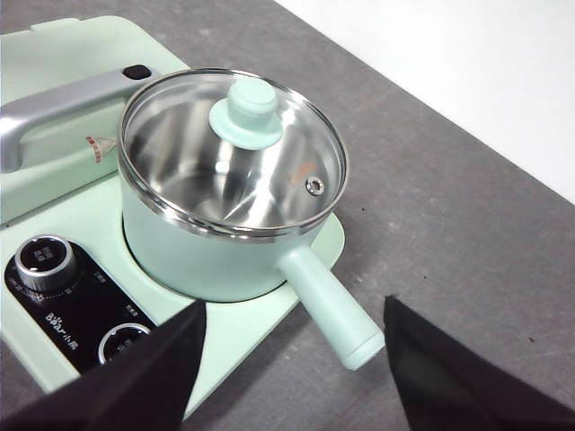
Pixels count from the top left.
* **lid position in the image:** x=235, y=148
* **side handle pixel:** x=331, y=303
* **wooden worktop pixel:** no wooden worktop in this image
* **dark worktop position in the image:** x=466, y=215
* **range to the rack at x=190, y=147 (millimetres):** not in this picture
